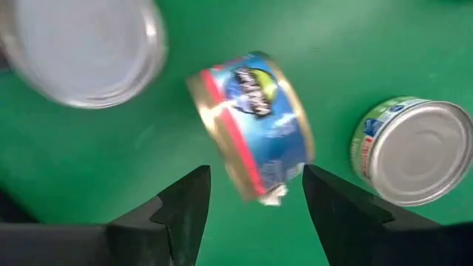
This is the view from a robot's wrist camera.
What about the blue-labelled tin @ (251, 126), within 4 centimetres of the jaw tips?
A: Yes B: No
A: Yes
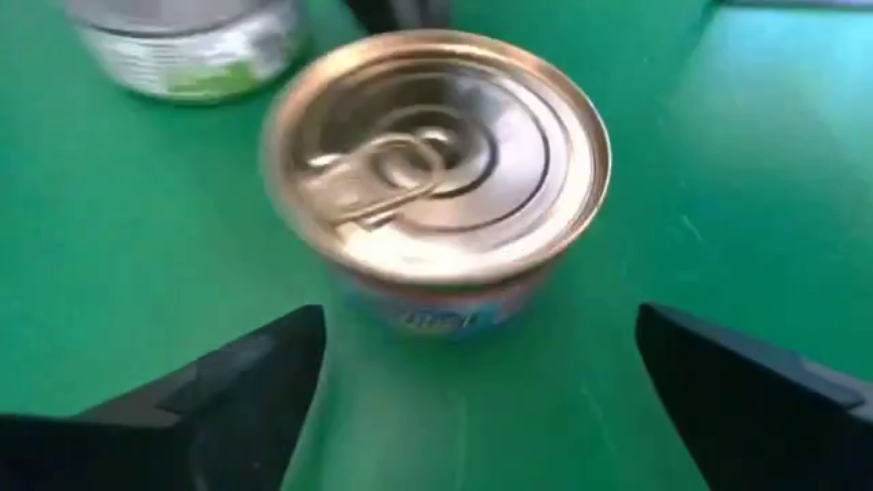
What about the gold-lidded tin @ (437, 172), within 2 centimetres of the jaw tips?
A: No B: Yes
A: No
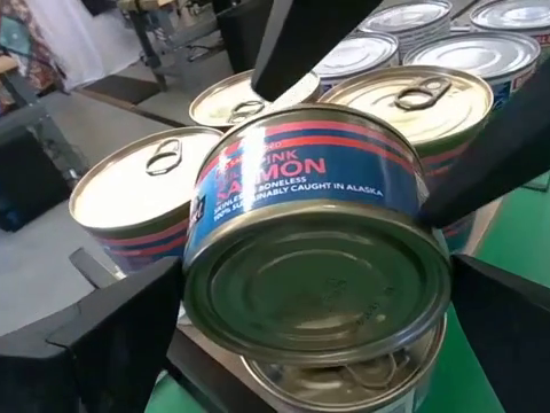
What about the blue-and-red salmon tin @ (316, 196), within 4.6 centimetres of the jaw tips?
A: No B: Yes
B: Yes
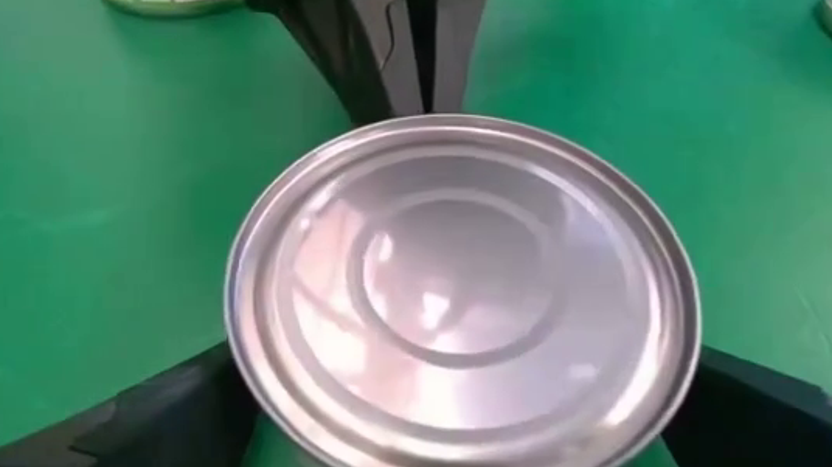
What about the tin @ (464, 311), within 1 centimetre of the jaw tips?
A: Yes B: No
B: No
